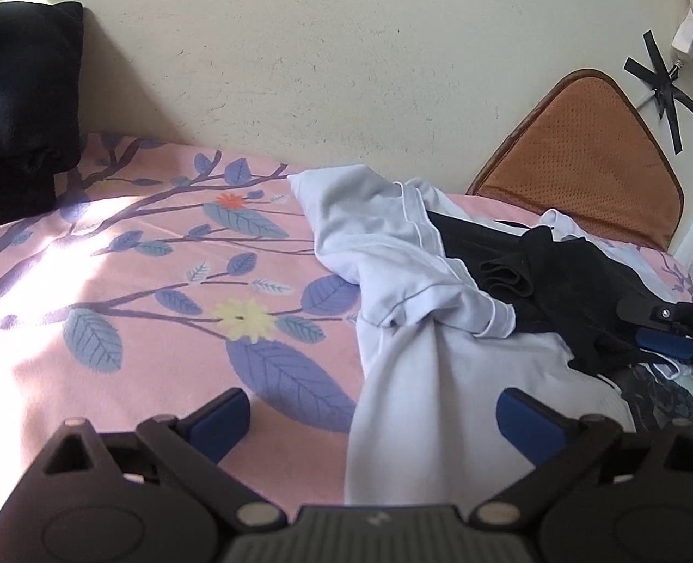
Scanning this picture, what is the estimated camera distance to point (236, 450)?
0.14 metres

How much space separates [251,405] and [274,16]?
1.054ft

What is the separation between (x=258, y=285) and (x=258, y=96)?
0.22 metres

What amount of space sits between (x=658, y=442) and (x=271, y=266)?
0.21 metres

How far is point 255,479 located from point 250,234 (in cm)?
17.3

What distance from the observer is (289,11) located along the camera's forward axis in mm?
300

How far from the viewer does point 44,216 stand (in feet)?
0.73

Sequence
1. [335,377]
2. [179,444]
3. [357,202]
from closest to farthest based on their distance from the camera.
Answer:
[179,444], [335,377], [357,202]

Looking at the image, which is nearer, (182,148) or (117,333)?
(117,333)

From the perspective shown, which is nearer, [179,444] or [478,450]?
[179,444]

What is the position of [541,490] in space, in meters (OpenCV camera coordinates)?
(0.035, 0.038, 0.061)

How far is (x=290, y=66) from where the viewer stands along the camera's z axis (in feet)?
1.09

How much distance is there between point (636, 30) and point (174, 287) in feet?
1.80

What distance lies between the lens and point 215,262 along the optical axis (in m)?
0.23

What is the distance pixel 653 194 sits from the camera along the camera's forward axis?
0.46 metres

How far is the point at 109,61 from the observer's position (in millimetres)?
289

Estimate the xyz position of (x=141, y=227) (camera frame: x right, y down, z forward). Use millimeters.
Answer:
(-134, -36, 239)

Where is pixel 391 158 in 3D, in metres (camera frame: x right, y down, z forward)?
(0.045, -0.128, 0.405)

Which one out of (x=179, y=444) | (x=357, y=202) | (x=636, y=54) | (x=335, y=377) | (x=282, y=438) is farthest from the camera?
(x=636, y=54)

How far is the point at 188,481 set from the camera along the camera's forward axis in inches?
2.64

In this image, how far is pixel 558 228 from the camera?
39.6 cm

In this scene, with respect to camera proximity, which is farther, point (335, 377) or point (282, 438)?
point (335, 377)

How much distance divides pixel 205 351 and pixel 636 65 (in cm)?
54.4
